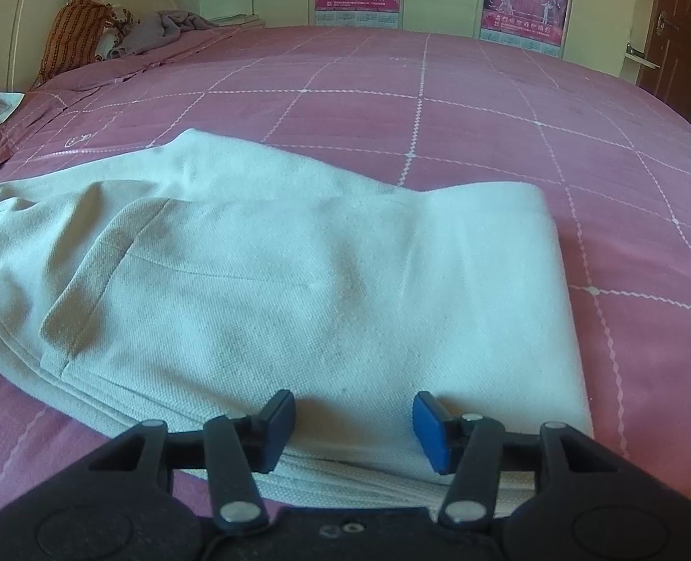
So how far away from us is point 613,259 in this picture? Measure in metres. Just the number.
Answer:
0.248
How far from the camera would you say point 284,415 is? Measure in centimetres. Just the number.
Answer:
12.1
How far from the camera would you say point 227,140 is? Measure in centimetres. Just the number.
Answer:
30.9
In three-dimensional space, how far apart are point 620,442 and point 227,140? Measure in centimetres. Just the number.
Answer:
35.7
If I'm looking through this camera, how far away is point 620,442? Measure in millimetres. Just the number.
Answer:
144
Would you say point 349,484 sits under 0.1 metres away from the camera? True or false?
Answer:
False.
